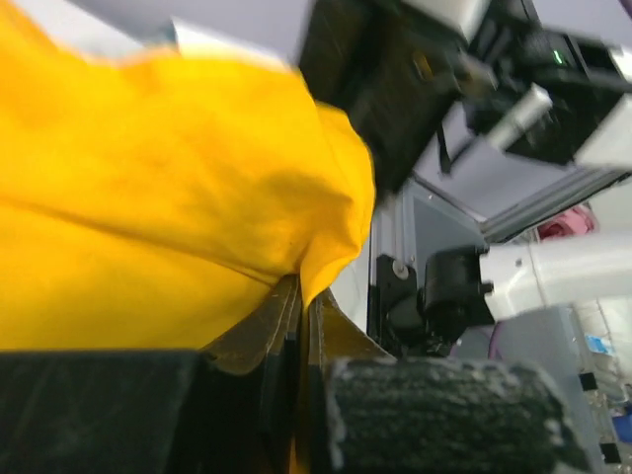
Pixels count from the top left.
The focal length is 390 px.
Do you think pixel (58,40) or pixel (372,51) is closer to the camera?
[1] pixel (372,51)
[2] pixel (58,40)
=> [1]
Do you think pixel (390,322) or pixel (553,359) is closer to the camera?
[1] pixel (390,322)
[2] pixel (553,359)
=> [1]
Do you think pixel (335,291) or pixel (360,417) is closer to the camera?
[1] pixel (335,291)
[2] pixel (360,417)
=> [2]
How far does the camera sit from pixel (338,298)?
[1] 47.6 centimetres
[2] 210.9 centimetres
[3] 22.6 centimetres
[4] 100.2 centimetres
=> [1]
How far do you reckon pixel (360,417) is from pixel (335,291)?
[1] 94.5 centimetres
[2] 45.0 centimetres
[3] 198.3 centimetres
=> [2]
